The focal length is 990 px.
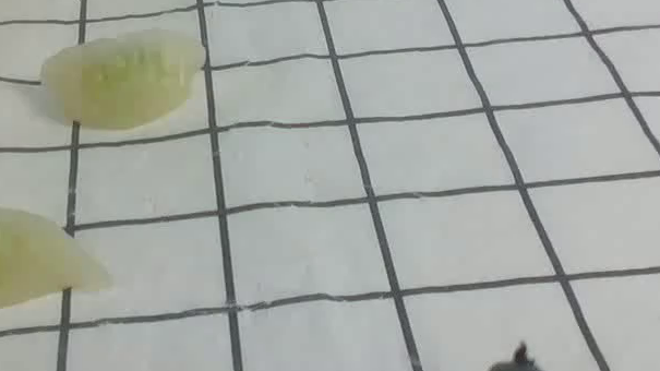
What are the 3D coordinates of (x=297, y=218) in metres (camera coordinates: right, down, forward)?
(-0.010, 0.010, 0.307)

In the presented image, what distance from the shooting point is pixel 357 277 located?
0.289m

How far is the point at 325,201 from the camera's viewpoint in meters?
0.313

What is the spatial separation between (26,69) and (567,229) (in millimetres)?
201

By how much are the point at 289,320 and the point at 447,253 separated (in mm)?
53

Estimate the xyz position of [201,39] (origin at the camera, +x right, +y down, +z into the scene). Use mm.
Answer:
(-49, -56, 377)

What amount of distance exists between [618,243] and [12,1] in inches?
9.85

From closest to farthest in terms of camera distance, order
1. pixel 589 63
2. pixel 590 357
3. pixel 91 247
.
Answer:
1. pixel 590 357
2. pixel 91 247
3. pixel 589 63

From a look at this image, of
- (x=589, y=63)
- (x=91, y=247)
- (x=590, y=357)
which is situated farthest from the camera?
(x=589, y=63)

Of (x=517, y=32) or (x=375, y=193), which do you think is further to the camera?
(x=517, y=32)

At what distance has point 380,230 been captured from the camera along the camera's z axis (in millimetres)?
303

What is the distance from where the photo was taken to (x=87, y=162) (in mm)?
324

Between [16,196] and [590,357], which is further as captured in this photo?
[16,196]

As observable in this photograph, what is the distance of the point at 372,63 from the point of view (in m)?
0.365

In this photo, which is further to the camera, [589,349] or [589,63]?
[589,63]

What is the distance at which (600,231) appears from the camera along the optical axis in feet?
0.998

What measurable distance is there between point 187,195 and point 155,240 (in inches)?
0.85

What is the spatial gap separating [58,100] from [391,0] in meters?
0.137

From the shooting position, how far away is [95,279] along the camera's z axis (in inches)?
11.27

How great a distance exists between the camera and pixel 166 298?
28.2 centimetres

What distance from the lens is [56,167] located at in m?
0.322

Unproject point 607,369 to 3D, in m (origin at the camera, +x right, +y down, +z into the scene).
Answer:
(0.072, 0.048, 0.267)

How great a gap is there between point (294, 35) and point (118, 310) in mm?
144
